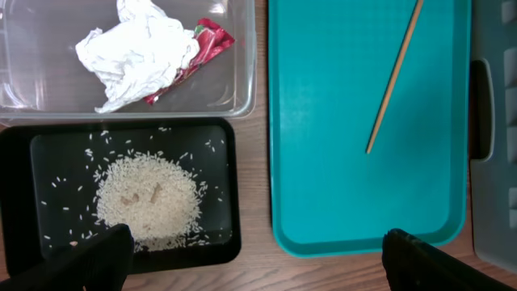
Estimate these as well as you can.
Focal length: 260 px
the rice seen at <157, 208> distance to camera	353 millimetres.
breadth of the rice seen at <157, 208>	133 millimetres.
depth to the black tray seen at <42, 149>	331 millimetres.
